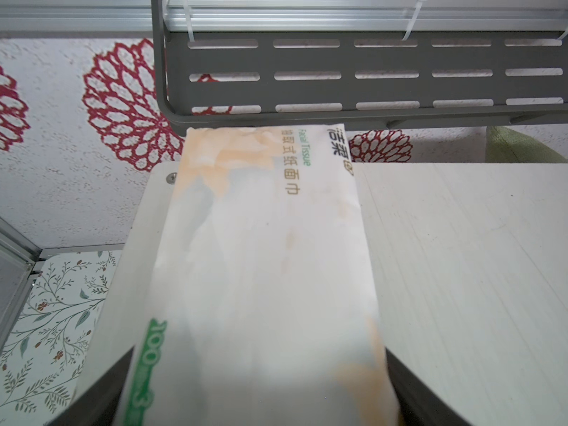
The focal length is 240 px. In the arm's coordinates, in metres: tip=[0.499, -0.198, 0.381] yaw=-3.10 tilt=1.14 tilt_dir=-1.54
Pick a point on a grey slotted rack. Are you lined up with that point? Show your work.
Grey slotted rack: at (179, 61)
Where the gripper would land, going straight down: (262, 357)
Error right in the picture: about -0.086 m
Error up in the picture: about 0.243 m
Picture right, in the arm's axes = (cos(yaw), sin(yaw)) = (cos(-3.10), sin(-3.10)) = (-0.999, -0.042)
Picture up, in the arm's axes = (-sin(yaw), cos(yaw)) = (0.042, -0.999)
Move = error right * picture right + error up * picture up = -0.086 * (-0.999, -0.042) + 0.243 * (0.042, -0.999) = (0.096, -0.239) m
Goal = tip + move = (0.499, -0.198) + (0.096, -0.239) = (0.595, -0.437) m
Length of the move = sqrt(0.096^2 + (-0.239)^2) = 0.258 m
Lined up (within 0.02 m)? 0.258 >= 0.02, so no
